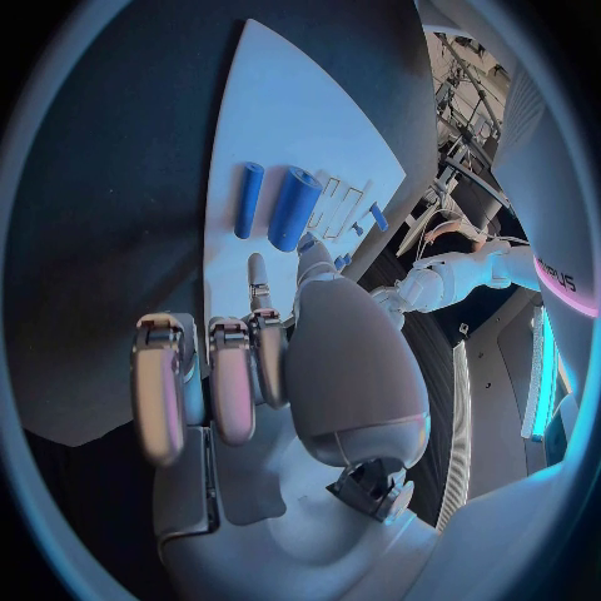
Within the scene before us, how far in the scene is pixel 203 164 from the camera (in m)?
0.086

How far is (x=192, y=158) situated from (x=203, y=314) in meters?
0.150

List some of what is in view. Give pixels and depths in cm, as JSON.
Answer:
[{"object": "thick cylinder", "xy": [296, 207], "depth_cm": 12.8}]

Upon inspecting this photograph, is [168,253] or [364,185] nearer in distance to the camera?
[168,253]

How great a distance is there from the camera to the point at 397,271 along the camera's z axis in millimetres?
2047

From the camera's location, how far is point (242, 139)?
0.087 meters

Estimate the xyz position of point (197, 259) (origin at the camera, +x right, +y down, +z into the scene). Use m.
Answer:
(-0.088, -0.029, 0.135)

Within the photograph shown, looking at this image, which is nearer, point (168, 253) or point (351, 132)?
point (168, 253)

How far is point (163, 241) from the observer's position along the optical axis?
10.0cm

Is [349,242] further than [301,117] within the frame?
Yes

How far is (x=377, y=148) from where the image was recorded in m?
0.172

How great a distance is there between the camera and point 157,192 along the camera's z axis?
7.6 cm

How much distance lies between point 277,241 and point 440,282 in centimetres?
39.2

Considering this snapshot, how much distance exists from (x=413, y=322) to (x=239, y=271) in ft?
7.044

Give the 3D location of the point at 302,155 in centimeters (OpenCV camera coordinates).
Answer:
(0.6, -9.9, 12.5)

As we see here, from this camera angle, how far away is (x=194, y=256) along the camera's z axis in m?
0.130

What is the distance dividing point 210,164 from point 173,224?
44 millimetres

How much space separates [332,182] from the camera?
15.7cm
